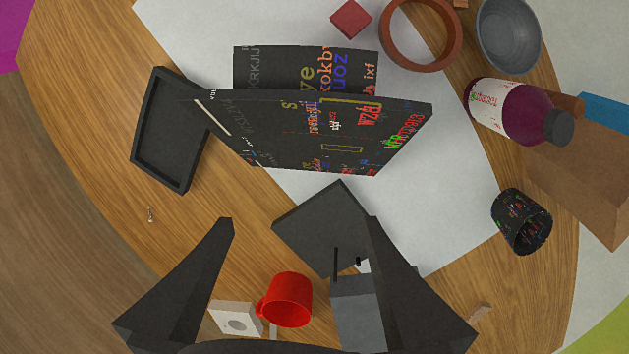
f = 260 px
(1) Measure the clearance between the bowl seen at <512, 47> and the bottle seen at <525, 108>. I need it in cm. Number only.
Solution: 0.7
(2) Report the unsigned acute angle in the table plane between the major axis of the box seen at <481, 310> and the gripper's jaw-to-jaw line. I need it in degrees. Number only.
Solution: 68
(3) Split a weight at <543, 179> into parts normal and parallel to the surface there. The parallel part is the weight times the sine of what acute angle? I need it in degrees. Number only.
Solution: 90
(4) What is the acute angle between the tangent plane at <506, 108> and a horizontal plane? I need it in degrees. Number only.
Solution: 89
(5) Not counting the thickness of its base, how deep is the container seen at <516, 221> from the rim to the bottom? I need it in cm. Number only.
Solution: 7.2
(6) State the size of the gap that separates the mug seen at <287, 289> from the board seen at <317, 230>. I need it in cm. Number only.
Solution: 2.9
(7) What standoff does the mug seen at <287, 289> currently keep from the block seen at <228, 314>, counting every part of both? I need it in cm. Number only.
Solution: 3.8
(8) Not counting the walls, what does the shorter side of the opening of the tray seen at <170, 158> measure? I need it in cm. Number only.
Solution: 8.8
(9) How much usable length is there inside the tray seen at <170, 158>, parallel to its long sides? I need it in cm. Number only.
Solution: 13.3
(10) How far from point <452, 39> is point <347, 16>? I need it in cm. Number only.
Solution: 12.1
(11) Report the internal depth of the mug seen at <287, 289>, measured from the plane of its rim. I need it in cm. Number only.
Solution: 6.0
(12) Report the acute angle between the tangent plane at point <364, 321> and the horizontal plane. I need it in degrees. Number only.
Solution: 0
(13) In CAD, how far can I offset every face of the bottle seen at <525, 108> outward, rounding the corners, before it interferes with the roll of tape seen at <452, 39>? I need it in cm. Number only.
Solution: 4.1
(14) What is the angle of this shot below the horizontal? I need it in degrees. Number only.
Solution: 66
